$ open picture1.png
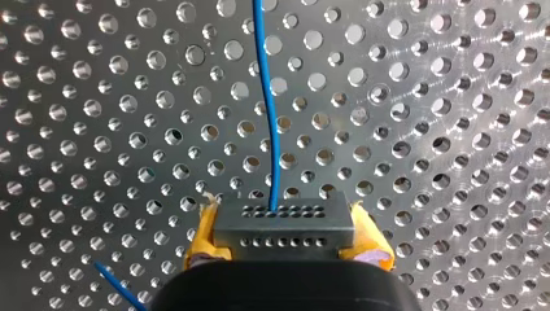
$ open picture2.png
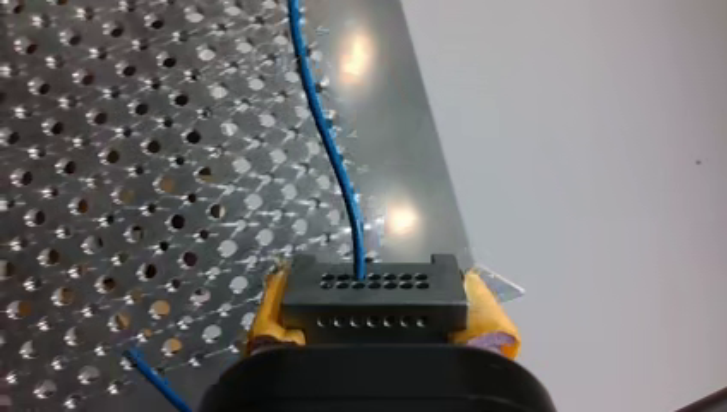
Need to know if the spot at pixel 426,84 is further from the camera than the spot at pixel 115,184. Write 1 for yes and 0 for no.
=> 1
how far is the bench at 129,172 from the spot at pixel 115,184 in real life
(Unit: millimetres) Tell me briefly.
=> roughly 9 millimetres
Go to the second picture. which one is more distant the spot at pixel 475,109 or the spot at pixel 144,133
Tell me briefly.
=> The spot at pixel 475,109 is farther.
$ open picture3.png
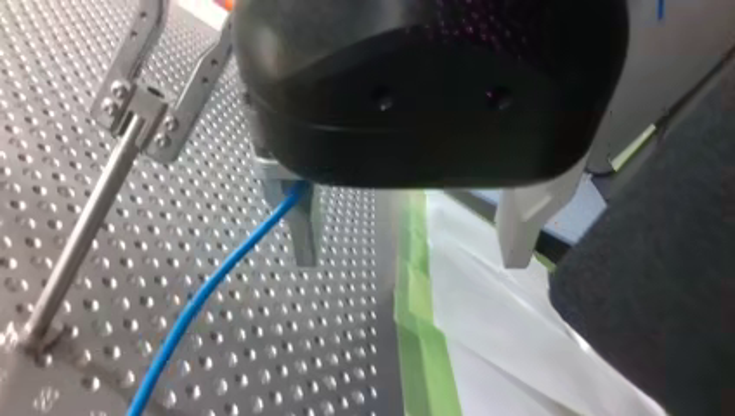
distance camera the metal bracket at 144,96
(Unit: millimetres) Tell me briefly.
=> About 176 millimetres.
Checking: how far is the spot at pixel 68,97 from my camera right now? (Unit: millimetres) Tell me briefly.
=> Roughly 383 millimetres from the viewpoint.
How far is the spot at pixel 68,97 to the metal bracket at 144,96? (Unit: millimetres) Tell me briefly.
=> Around 257 millimetres.
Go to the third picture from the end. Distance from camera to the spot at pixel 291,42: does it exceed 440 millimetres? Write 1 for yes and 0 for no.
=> 0
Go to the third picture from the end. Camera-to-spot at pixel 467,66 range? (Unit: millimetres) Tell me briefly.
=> The spot at pixel 467,66 sits about 191 millimetres away.
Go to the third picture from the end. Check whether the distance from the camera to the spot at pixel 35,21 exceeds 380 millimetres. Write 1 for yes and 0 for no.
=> 0
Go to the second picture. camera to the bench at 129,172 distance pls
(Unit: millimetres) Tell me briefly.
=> I'd estimate 258 millimetres.
